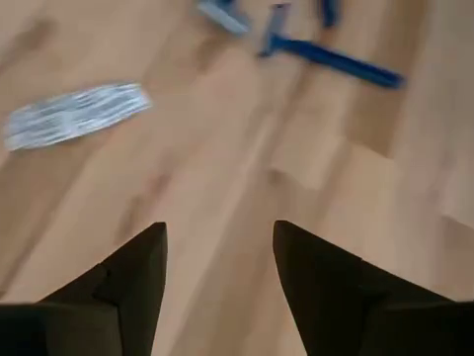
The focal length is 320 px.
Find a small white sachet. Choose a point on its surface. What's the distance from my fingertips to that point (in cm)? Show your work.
Where the fingertips would meet: at (225, 232), depth ~ 10.9 cm
Small white sachet: at (73, 114), depth ~ 19.1 cm
Forward = object depth - fingertip depth = 19.1 - 10.9 = 8.2 cm
Right of the fingertips ~ -8.3 cm
Down from the fingertips ~ -5.7 cm
Distance = sqrt(forward**2 + right**2 + down**2) = sqrt(8.2**2 + (-8.3)**2 + (-5.7)**2) = 13.0 cm
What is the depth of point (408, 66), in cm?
26.1
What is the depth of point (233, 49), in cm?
23.7
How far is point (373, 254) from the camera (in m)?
0.202
